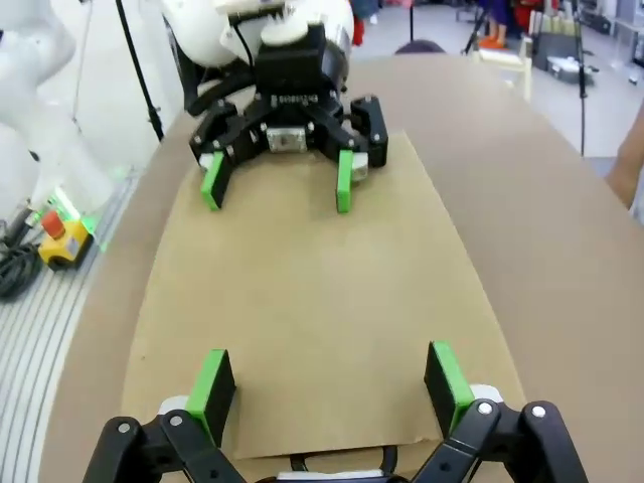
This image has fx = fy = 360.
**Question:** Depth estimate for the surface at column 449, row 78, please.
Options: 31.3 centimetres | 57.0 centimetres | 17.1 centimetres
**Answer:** 57.0 centimetres

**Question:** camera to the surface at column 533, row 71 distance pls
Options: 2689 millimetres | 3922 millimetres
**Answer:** 2689 millimetres

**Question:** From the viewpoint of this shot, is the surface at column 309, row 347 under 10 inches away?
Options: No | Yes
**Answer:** Yes

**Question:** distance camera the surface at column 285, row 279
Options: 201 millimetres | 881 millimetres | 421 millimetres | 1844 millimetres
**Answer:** 201 millimetres

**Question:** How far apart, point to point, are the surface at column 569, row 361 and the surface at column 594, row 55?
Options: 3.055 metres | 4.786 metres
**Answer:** 4.786 metres

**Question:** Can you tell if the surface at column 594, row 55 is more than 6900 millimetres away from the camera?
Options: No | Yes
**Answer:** No

